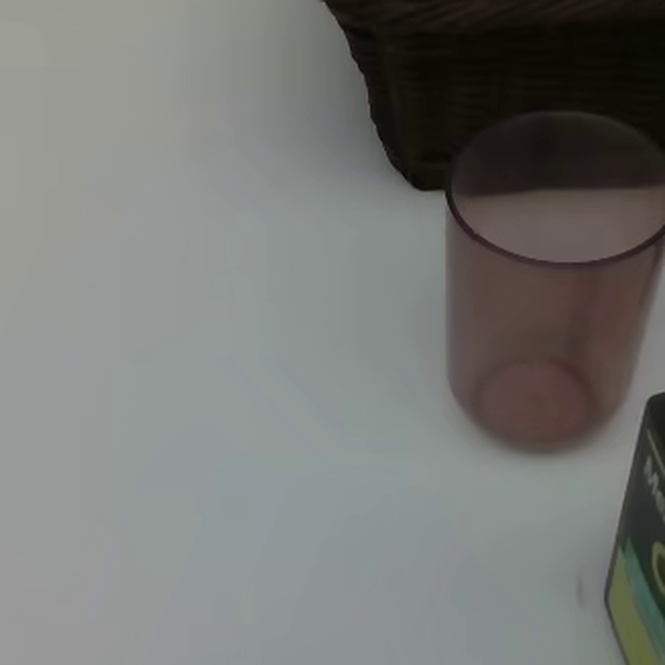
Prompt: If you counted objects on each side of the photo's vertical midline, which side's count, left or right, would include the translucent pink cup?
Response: Right.

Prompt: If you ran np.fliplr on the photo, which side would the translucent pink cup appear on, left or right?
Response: Left.

